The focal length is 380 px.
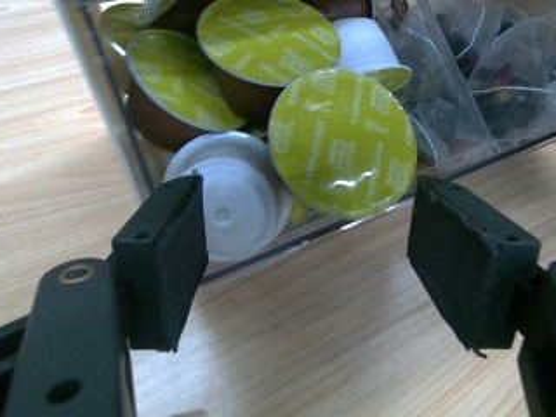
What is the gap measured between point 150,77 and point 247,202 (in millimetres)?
60

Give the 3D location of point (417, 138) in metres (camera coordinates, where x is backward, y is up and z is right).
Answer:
(-0.181, 0.034, 0.068)

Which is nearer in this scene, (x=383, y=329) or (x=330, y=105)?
(x=330, y=105)

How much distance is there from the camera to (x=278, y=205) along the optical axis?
13.3 centimetres

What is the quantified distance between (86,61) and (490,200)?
0.23 m

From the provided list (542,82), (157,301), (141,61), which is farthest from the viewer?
(542,82)

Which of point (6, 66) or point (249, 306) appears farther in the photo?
point (6, 66)

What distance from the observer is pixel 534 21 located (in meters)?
0.21

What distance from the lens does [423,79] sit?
0.18 metres

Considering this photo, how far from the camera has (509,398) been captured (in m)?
0.17

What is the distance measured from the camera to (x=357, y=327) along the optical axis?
7.16 inches

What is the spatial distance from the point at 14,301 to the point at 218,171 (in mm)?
134

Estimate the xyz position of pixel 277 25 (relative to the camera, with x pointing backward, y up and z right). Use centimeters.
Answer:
(-13.9, 6.8, 0.0)

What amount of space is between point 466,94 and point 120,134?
15.0 cm

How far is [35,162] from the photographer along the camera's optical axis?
0.23 metres

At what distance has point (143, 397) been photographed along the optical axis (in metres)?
0.16

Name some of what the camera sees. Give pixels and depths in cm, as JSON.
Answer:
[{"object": "white capsule", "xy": [233, 204], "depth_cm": 12.2}, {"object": "green-lidded capsule", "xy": [341, 145], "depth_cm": 12.3}]

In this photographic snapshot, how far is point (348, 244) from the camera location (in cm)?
20.9
